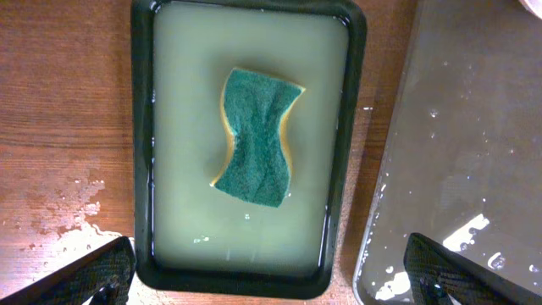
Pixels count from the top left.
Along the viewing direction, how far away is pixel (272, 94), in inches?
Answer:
9.4 in.
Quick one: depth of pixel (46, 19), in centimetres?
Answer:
25.3 cm.
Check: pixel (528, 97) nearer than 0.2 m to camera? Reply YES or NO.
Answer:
NO.
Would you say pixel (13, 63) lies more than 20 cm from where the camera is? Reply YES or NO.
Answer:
YES.
